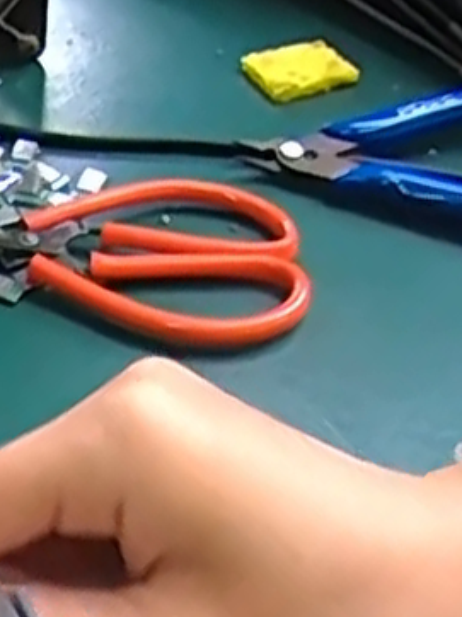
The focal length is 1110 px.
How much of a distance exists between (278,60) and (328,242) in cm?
10.6

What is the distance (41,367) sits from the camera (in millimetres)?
312

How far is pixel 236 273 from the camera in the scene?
0.34 meters

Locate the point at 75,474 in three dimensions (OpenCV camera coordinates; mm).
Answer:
(-27, 29, 194)

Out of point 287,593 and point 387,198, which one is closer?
point 287,593

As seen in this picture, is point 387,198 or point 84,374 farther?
point 387,198

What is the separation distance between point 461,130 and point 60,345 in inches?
7.05

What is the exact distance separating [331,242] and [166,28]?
16.7cm

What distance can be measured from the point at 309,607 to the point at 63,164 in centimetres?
21.8

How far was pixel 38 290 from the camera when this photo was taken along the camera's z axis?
1.051 feet

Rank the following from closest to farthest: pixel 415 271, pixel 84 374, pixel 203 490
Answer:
pixel 203 490 → pixel 84 374 → pixel 415 271

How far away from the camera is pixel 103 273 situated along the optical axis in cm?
33.0

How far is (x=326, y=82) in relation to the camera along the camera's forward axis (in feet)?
1.40

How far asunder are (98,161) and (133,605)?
8.33 inches

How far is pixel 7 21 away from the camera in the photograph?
0.41 metres

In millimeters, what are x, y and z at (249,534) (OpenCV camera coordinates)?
(3, 39, 197)

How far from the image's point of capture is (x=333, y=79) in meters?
0.43

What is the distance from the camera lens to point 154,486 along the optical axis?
19.4 centimetres

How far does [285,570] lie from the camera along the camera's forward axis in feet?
0.65

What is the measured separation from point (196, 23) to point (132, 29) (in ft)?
0.11

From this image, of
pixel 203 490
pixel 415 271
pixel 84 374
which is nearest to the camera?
pixel 203 490

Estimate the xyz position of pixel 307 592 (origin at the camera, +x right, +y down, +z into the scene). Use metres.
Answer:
(0.013, 0.048, 0.198)
